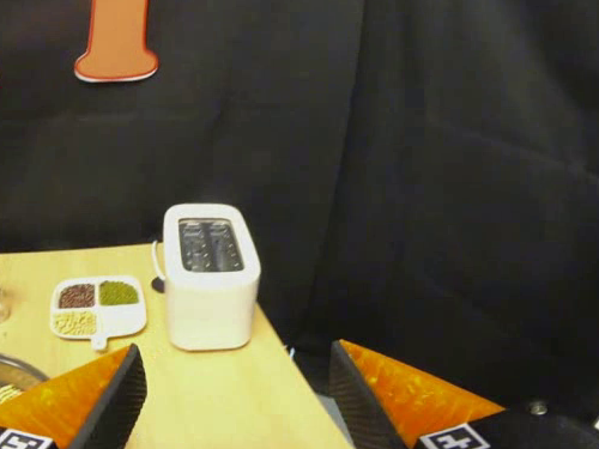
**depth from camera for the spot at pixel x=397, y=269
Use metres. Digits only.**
0.821

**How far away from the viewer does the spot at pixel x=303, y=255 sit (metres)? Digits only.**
0.968

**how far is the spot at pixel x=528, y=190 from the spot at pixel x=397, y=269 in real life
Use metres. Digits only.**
0.343

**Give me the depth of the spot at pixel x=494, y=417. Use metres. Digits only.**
0.080

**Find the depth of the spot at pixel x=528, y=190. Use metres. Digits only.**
0.578

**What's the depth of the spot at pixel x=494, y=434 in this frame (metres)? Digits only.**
0.073

